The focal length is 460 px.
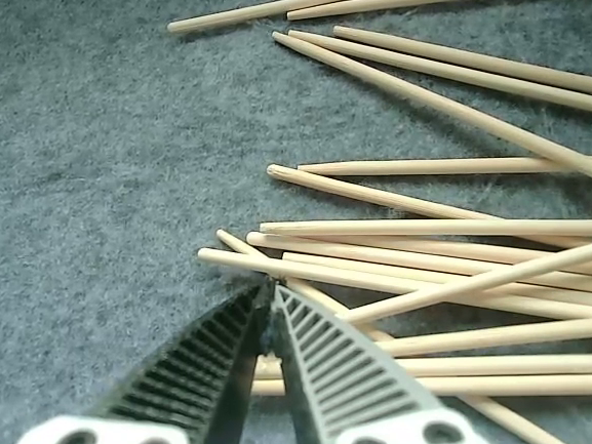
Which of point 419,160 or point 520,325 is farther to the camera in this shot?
point 419,160

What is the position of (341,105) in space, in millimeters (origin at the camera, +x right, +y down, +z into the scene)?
(20, -51, 204)

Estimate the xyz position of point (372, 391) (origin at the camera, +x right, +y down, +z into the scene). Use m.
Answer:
(0.014, 0.032, 0.088)

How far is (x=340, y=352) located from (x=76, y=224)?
6.23 inches

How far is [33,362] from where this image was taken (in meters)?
0.191

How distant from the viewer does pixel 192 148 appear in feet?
0.698

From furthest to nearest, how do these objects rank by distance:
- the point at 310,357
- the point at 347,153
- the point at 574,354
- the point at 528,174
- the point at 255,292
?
the point at 347,153 > the point at 528,174 > the point at 574,354 > the point at 255,292 > the point at 310,357

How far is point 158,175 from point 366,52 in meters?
0.109

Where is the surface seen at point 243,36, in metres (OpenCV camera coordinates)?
(-0.026, -0.093, 0.231)

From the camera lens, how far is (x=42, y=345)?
19.3cm

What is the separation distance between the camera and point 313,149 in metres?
0.199

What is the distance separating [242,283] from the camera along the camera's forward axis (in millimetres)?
183

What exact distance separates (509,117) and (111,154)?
0.177 metres

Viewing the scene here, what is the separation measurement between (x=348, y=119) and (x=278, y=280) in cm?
7.6

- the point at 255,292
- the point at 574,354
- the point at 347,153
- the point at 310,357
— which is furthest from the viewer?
the point at 347,153

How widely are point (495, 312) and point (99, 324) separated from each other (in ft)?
0.500

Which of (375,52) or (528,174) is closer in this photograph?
(528,174)

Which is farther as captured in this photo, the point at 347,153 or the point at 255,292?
the point at 347,153

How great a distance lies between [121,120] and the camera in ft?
0.748

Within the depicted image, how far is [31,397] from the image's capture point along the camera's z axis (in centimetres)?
18.6

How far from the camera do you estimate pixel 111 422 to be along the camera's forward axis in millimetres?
78

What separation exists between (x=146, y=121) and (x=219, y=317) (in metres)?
0.142

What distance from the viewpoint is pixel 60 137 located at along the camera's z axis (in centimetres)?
23.3
